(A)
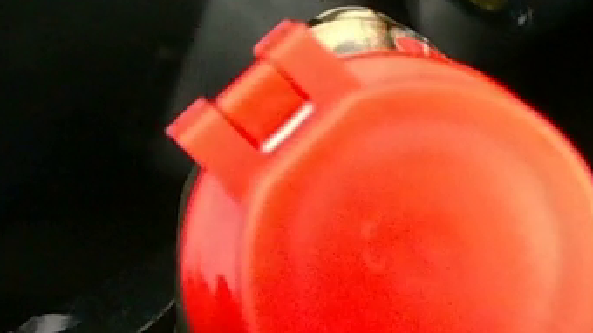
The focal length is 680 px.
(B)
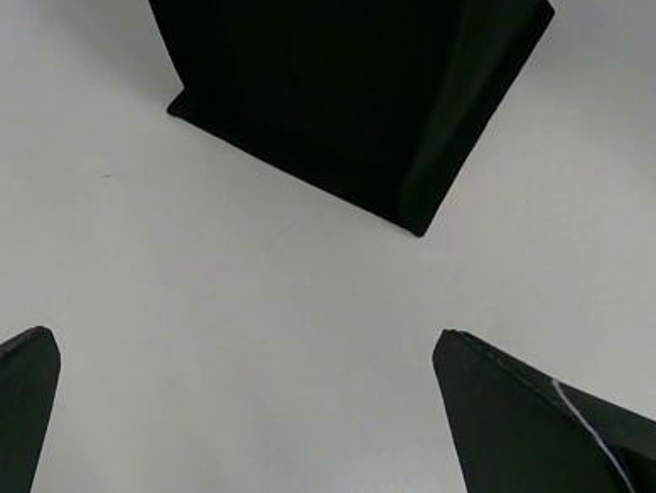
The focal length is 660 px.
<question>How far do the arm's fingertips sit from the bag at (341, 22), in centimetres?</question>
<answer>22.9 cm</answer>
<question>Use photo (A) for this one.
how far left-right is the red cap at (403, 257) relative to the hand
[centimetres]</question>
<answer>0.5 cm to the right</answer>
